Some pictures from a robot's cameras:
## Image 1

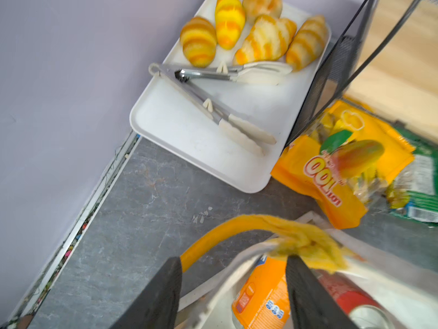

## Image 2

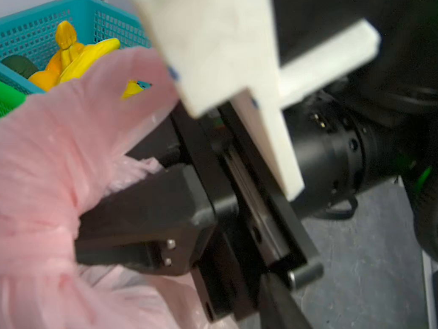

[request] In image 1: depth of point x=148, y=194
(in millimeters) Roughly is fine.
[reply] approximately 322mm
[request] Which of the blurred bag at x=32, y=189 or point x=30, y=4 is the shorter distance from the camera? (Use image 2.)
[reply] the blurred bag at x=32, y=189
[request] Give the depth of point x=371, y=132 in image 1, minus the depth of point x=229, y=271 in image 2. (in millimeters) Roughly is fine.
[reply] 132mm
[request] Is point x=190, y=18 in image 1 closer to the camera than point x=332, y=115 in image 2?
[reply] no
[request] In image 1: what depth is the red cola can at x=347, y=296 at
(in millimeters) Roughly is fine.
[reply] approximately 195mm
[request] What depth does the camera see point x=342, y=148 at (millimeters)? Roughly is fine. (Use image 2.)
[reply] approximately 133mm
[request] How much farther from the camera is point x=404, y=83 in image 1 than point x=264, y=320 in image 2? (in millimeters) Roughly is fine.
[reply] 90mm
